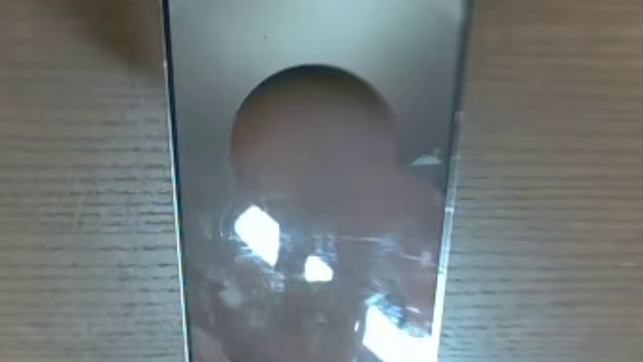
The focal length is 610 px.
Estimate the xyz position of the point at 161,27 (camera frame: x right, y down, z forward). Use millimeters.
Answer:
(-42, -41, 166)

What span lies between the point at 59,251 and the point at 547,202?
0.150 metres

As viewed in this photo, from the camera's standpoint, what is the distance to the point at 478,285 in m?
0.196

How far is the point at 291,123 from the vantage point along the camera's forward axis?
0.544ft

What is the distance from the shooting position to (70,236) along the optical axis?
0.184 meters

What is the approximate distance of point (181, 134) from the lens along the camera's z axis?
0.541ft

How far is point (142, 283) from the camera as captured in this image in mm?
191

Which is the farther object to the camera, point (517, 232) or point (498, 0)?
point (517, 232)

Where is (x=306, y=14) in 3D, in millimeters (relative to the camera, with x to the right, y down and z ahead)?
(-4, -42, 157)

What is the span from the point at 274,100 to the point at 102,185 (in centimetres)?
5.8

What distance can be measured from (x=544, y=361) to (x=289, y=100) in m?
0.128

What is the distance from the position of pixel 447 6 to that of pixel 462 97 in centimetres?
2.9

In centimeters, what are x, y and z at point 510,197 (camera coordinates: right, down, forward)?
(5.8, 0.5, 18.6)

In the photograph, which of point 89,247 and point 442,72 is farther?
point 89,247

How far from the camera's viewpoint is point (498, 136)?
0.591 feet

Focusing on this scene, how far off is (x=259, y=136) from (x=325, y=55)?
0.091 ft

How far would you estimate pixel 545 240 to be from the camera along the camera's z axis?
19.2 centimetres

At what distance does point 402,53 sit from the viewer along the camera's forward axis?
161 mm

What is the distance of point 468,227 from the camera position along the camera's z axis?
7.45 inches

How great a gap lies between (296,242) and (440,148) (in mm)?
49
